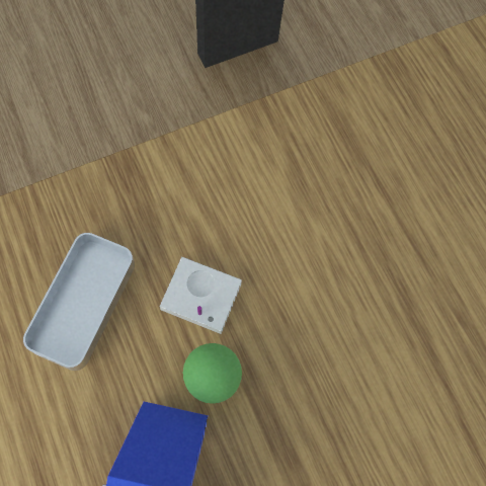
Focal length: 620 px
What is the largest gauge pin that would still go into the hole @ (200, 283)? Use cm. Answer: approx. 3.4 centimetres
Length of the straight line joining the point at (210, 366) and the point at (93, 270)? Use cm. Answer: approx. 20.5 centimetres
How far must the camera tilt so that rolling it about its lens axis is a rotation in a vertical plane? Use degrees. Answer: approx. 70°
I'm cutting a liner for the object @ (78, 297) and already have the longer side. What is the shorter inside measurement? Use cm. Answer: approx. 7.2 centimetres
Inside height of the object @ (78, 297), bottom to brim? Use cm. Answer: approx. 2.5 centimetres
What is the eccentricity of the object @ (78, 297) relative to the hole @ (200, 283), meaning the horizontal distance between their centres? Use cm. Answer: approx. 14.6 centimetres
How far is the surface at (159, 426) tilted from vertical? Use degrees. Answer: approx. 34°
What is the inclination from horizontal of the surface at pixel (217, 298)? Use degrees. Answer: approx. 1°
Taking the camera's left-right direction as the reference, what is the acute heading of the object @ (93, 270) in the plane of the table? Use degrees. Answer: approx. 68°
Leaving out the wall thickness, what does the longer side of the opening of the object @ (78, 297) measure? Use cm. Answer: approx. 15.3 centimetres
